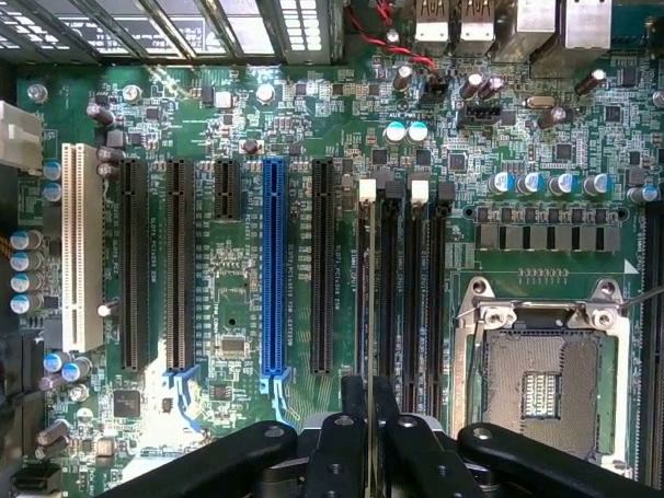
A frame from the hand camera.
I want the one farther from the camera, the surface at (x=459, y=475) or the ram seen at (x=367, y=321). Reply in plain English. From the camera's viewpoint, the farther of the surface at (x=459, y=475) and the ram seen at (x=367, y=321) is the ram seen at (x=367, y=321).
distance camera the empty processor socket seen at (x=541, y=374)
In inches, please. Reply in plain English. The camera sees the empty processor socket seen at (x=541, y=374) at a depth of 7.3 inches.
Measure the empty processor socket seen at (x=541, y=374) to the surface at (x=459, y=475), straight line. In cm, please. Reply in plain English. Measured in 3D, the distance from the empty processor socket seen at (x=541, y=374) to the surface at (x=459, y=475) is 12.5 centimetres.
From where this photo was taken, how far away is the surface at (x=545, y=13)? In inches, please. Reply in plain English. The distance between the lens and the surface at (x=545, y=13) is 6.3 inches.
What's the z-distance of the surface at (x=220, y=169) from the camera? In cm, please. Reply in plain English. Along the camera's viewing axis, the surface at (x=220, y=169) is 18.2 centimetres out.
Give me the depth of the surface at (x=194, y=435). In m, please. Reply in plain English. The surface at (x=194, y=435) sits 0.190 metres from the camera.
